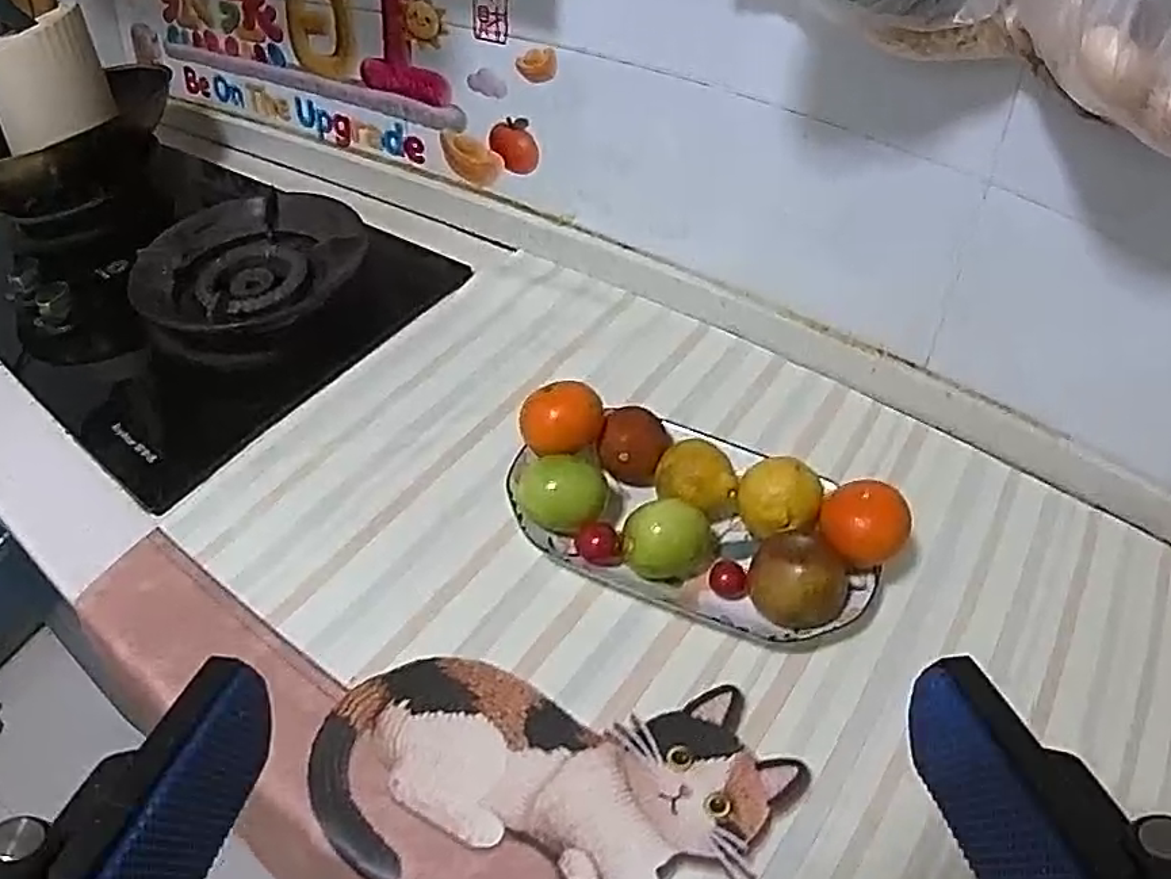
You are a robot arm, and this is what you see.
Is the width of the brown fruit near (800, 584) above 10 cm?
No

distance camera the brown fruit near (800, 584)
About 51.0 cm from the camera.

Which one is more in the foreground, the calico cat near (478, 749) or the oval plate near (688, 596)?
Should be the calico cat.

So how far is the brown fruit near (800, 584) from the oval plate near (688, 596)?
My estimate is 8.3 cm.

